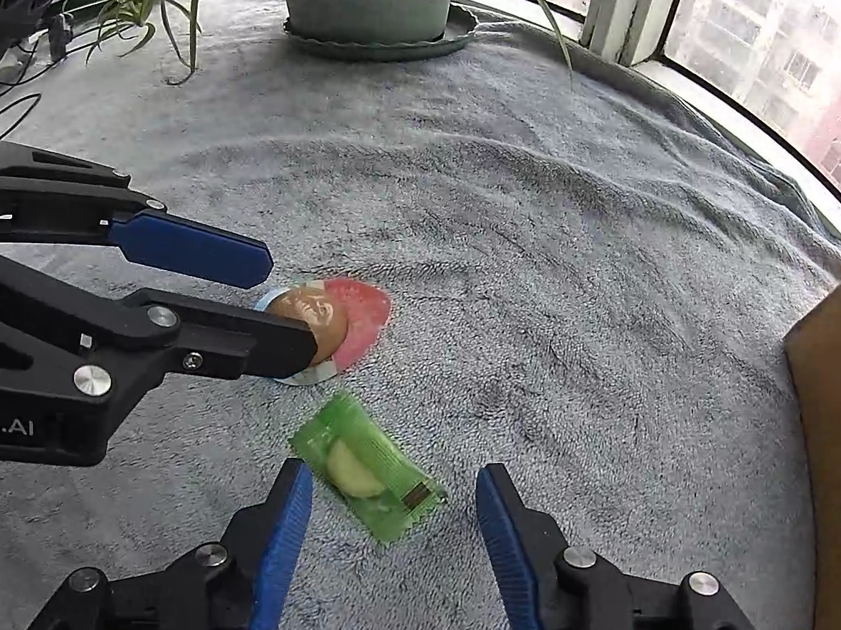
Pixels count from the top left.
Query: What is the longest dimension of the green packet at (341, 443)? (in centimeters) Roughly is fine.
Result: 5
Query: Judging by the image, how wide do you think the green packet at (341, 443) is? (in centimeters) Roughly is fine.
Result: 2
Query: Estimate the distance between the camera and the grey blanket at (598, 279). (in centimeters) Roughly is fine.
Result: 16
